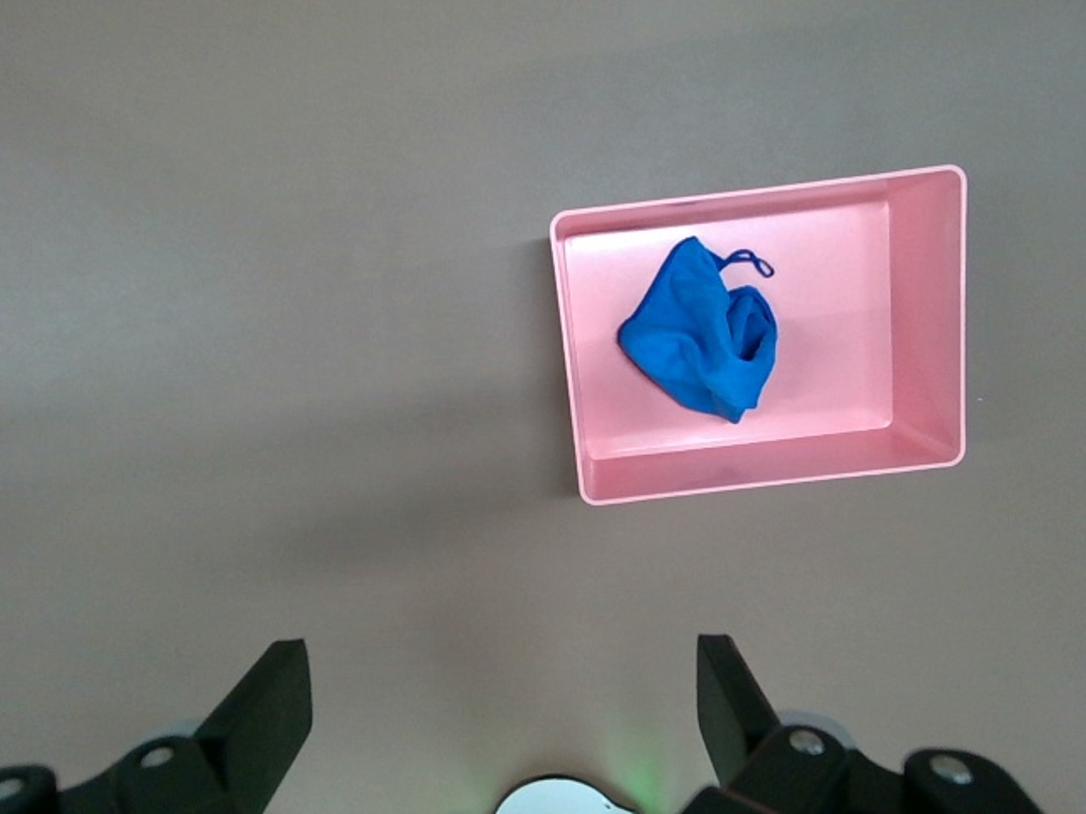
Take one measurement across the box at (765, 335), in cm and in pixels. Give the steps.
Physical size ≈ 33.4 cm
Edges: (566, 359), (964, 313)
Size in pixels = √((964 − 566)² + (359 − 313)²) = 401 px
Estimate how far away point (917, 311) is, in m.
0.575
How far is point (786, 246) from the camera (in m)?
0.606
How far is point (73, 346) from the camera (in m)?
0.635
